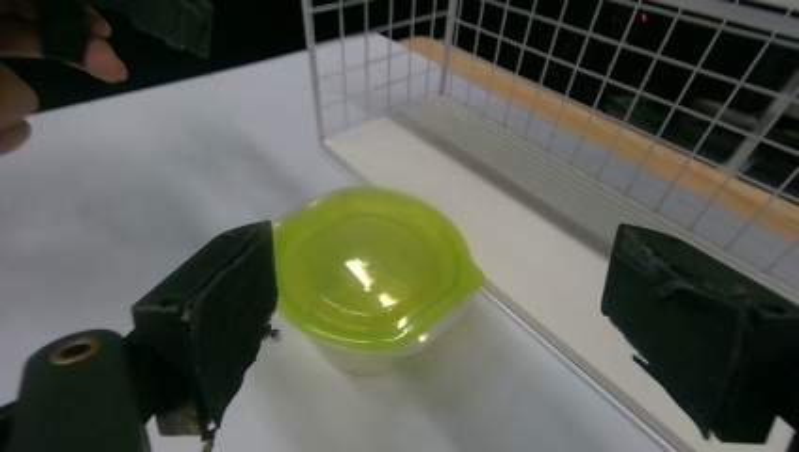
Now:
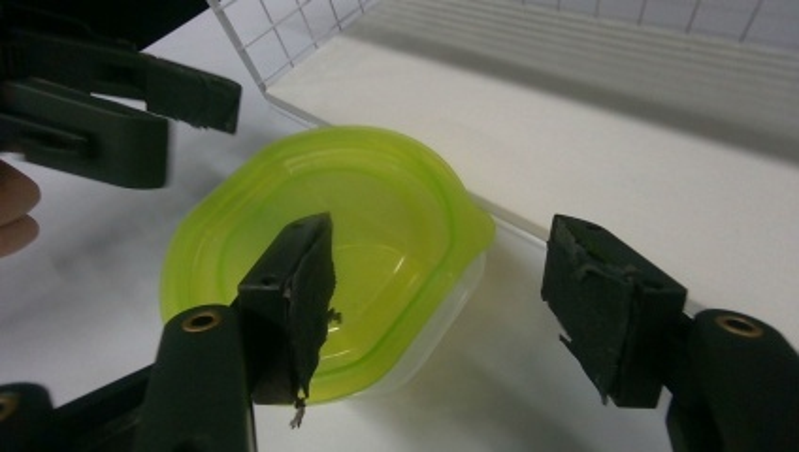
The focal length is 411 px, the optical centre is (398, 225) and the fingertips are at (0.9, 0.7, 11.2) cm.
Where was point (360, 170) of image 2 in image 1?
[402, 223]
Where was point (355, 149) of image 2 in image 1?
[402, 209]
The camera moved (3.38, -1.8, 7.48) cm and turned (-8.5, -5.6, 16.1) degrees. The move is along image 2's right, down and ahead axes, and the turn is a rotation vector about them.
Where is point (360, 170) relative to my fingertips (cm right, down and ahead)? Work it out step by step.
Match in image 1: (402, 223)
Lens distortion: small
With the camera's turn undone = (402, 223) rotated by (8.5, 5.6, -16.1) degrees = (433, 155)
Shift in x = 433 - 360 = 73 px
Pixels from centre = 433 - 398 = 35 px
Depth = (focal length × move right - pixels from centre × move ahead) / shift = (411 × 3.38 - 35 × 7.48) / 73 = (1389.18 - 261.8) / 73 = 1127.38 / 73 = 15.4 cm
Right of the camera = (x - centre x) × depth / focal length = (360 - 398) × 15.4 / 411 = -1.4 cm
Down from the camera = (y - centre y) × depth / focal length = (170 - 225) × 15.4 / 411 = -2.1 cm
Offset = (right, down, depth) - fingertips = (-1.4, -2.1, 15.4) - (0.9, 0.7, 11.2) = (-2.3, -2.8, 4.2) cm
Between the fingers? no
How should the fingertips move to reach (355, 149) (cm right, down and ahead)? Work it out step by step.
Match in image 1: (402, 209)
Lens distortion: small
With the camera's turn undone = (402, 209) rotated by (8.5, 5.6, -16.1) degrees = (429, 141)
Shift in x = 429 - 355 = 74 px
Pixels from centre = 429 - 398 = 31 px
Depth = (focal length × move right - pixels from centre × move ahead) / shift = (411 × 3.38 - 31 × 7.48) / 74 = (1389.18 - 231.88) / 74 = 1157.3 / 74 = 15.6 cm
Right of the camera = (x - centre x) × depth / focal length = (355 - 398) × 15.6 / 411 = -1.6 cm
Down from the camera = (y - centre y) × depth / focal length = (149 - 225) × 15.6 / 411 = -2.9 cm
Offset = (right, down, depth) - fingertips = (-1.6, -2.9, 15.6) - (0.9, 0.7, 11.2) = (-2.5, -3.6, 4.4) cm
Between the fingers? no
